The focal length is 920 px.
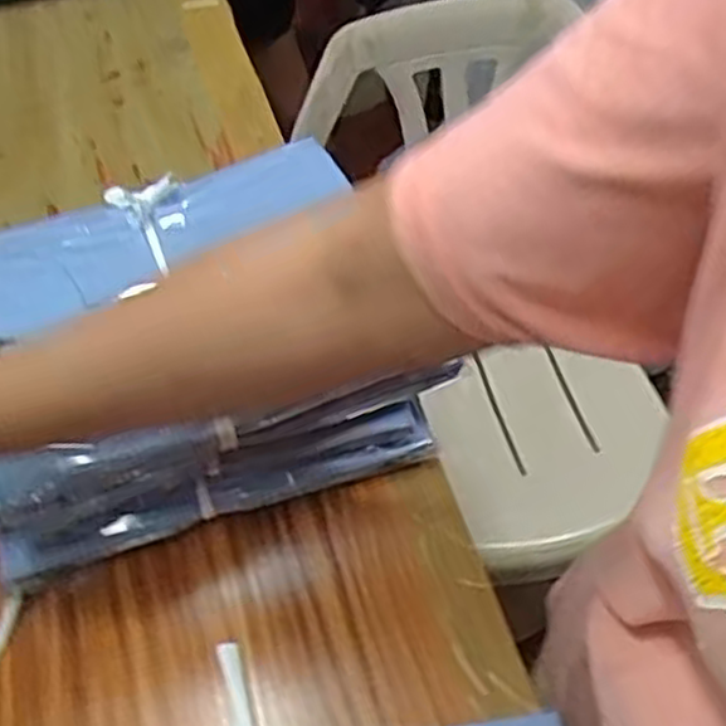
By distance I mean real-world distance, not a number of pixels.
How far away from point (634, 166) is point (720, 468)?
0.088 meters

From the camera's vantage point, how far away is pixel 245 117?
0.780 metres

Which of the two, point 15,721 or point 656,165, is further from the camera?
point 15,721

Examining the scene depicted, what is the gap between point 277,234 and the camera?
0.377m

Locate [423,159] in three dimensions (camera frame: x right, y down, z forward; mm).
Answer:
(21, -72, 324)

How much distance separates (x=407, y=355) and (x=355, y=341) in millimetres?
22

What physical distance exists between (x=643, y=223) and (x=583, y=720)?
0.312 metres

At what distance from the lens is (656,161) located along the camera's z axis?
25.5 centimetres

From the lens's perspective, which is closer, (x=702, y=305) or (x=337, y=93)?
(x=702, y=305)

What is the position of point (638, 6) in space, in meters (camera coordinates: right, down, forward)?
(0.075, -0.097, 0.254)

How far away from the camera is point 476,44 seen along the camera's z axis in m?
1.096

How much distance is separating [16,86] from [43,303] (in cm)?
34.1

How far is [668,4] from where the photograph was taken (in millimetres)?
243

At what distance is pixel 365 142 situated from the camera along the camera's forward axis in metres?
1.090

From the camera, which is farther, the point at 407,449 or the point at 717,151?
the point at 407,449

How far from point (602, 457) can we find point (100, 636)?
29.63 inches

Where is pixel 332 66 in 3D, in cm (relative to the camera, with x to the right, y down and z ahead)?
(-3.4, -32.8, 101.5)

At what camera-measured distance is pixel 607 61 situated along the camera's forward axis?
263 millimetres

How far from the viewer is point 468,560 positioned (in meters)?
0.527

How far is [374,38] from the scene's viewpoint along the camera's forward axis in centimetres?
102.1

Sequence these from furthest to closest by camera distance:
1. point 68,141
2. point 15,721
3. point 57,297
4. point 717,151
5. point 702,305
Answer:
1. point 68,141
2. point 57,297
3. point 15,721
4. point 702,305
5. point 717,151

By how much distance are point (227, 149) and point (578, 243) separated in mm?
518

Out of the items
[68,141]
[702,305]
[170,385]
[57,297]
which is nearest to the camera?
[702,305]
